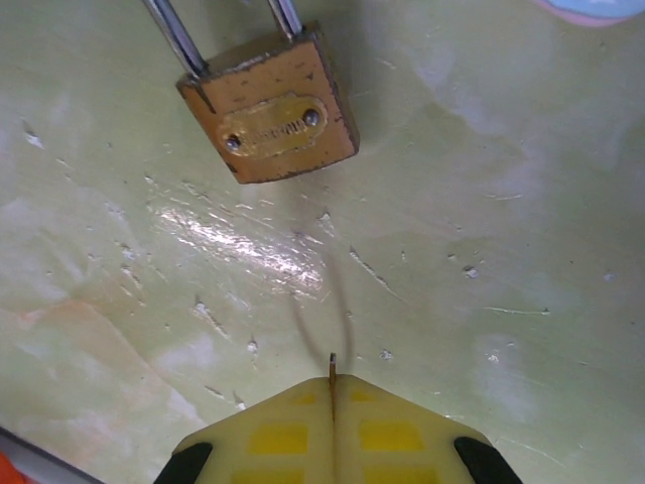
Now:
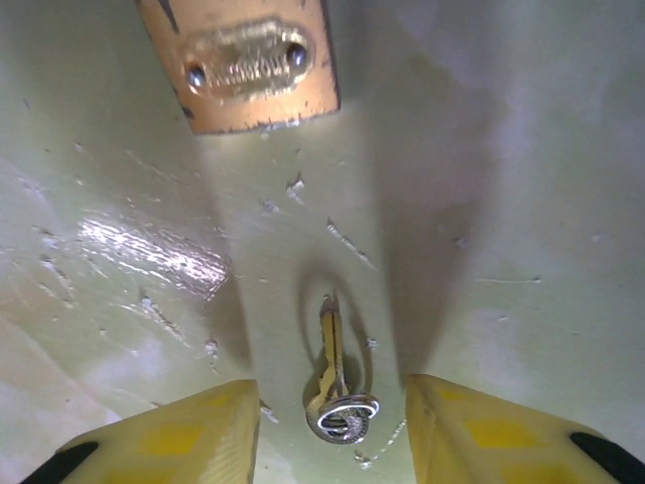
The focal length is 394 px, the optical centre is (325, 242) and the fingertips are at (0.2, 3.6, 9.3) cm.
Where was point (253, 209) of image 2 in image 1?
[287, 236]
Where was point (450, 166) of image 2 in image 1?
[463, 205]
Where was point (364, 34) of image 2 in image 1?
[382, 84]
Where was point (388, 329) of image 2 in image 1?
[402, 345]
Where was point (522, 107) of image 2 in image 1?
[535, 152]
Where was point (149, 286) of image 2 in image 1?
[203, 294]
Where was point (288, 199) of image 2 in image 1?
[316, 228]
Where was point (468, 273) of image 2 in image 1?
[478, 301]
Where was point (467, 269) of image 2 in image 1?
[477, 298]
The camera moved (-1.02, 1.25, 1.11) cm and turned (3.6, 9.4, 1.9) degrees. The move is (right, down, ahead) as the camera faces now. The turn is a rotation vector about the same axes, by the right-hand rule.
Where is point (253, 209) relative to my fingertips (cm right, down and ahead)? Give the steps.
In image 1: (287, 236)
Lens distortion: small
Corrected for the turn = (287, 236) rotated by (-3.6, -9.4, -1.9) degrees = (220, 263)
Disparity in y = 263 - 209 = 54 px
Pixels from centre = 263 - 242 = 21 px
Depth = (focal length * move down - pixels from centre * move ahead) / disparity = (394 * 1.25 - 21 * 1.11) / 54 = (492.5 - 23.31) / 54 = 469.19 / 54 = 8.7 cm
Right of the camera = (x - centre x) * depth / focal length = (253 - 325) * 8.7 / 394 = -1.6 cm
Down from the camera = (y - centre y) * depth / focal length = (209 - 242) * 8.7 / 394 = -0.7 cm
Offset = (right, down, depth) - fingertips = (-1.6, -0.7, 8.7) - (0.2, 3.6, 9.3) = (-1.8, -4.3, -0.6) cm
If I closed now, would that point be between the fingertips? no
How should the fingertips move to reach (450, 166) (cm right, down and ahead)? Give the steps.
In image 1: (463, 205)
Lens distortion: small
Corrected for the turn = (463, 205) rotated by (-3.6, -9.4, -1.9) degrees = (393, 228)
Disparity in y = 228 - 166 = 62 px
Pixels from centre = 228 - 242 = -14 px
Depth = (focal length * move down - pixels from centre * move ahead) / disparity = (394 * 1.25 - (-14) * 1.11) / 62 = (492.5 - (-15.54)) / 62 = 508.04 / 62 = 8.2 cm
Right of the camera = (x - centre x) * depth / focal length = (450 - 325) * 8.2 / 394 = 2.6 cm
Down from the camera = (y - centre y) * depth / focal length = (166 - 242) * 8.2 / 394 = -1.6 cm
Offset = (right, down, depth) - fingertips = (2.6, -1.6, 8.2) - (0.2, 3.6, 9.3) = (2.4, -5.2, -1.1) cm
If I closed now, would that point be between the fingertips? no
